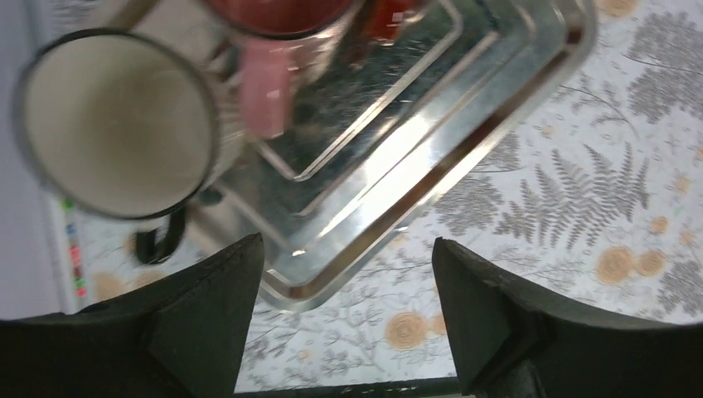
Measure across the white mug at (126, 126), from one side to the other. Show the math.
Physical size ≈ 8.7 cm
Opposite edges: (68, 196), (184, 58)
Size in the image = √((184 - 68)² + (196 - 58)²) = 180 px
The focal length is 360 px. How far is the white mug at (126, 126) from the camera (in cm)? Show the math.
Depth = focal length × physical size / size in the image = 360 × 8.7 / 180 = 17.4 cm
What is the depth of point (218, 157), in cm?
17.6
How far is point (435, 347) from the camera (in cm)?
33.9
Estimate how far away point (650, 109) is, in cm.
31.2
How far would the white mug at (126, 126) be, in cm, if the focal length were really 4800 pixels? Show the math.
Depth = focal length × physical size / size in the image = 4800 × 8.7 / 180 = 232.0 cm
